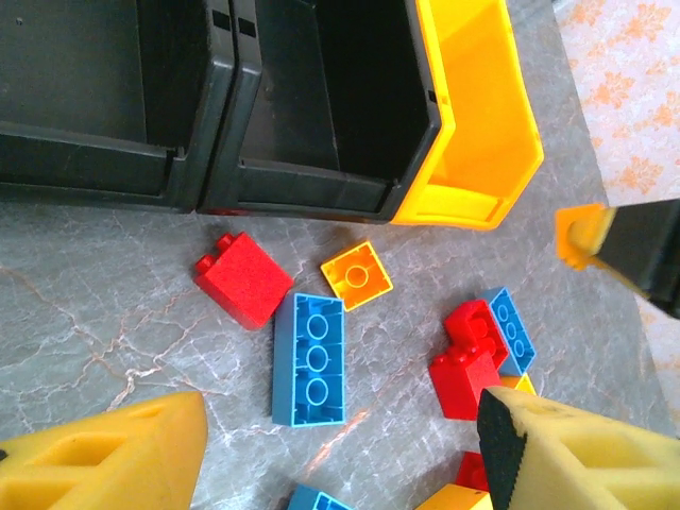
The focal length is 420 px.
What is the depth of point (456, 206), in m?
0.288
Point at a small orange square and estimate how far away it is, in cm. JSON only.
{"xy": [357, 276], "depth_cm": 24.7}
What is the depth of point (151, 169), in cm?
16.2
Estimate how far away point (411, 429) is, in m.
0.270
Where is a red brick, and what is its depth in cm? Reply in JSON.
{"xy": [244, 277], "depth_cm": 20.4}
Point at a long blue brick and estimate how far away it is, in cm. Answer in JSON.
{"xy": [310, 359], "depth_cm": 21.8}
